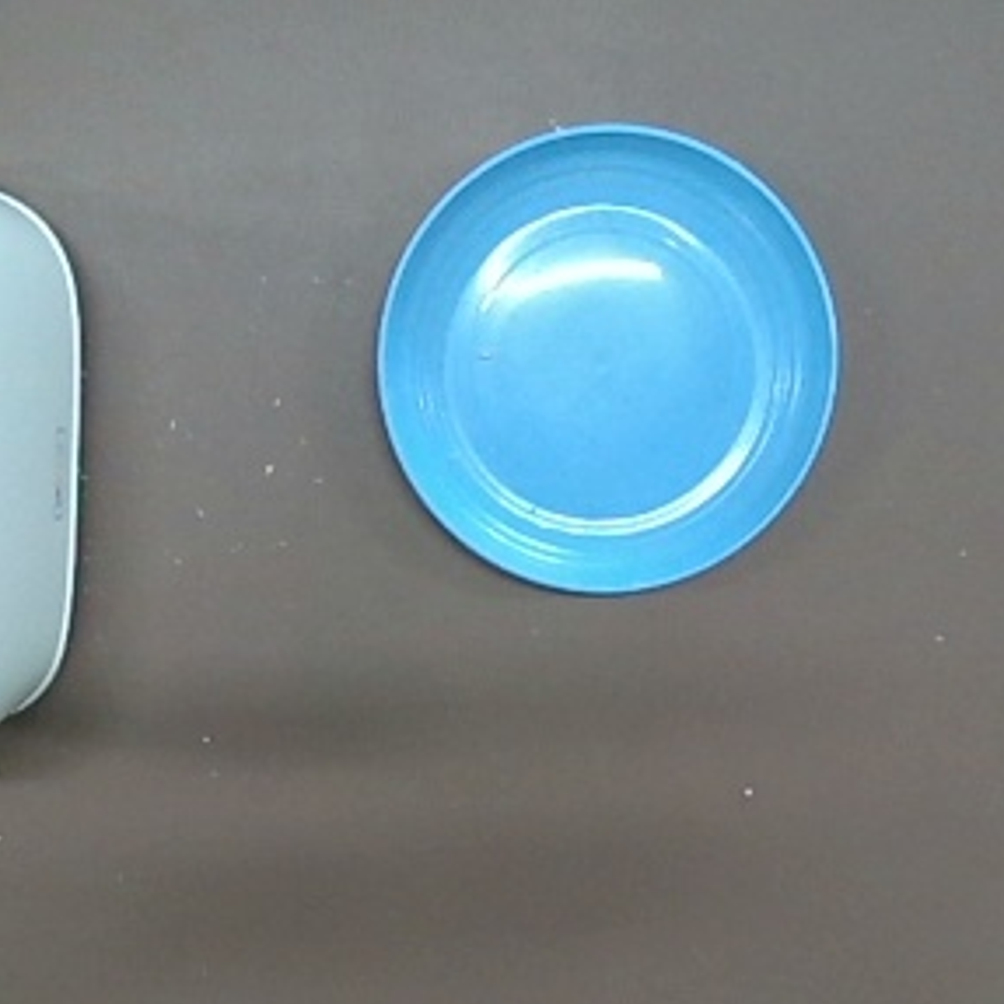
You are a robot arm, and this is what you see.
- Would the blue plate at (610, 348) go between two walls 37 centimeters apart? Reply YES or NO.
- YES
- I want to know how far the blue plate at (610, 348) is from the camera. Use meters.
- About 0.60 meters.
